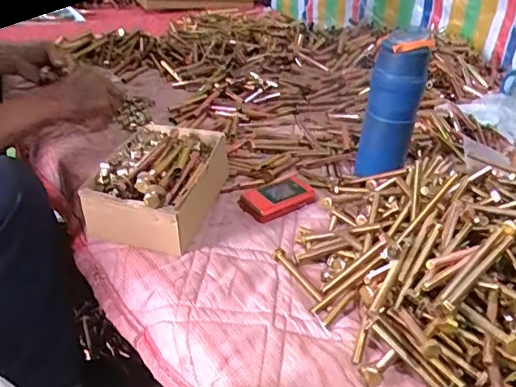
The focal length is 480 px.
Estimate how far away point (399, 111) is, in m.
0.68
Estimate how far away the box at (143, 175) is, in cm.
62.8
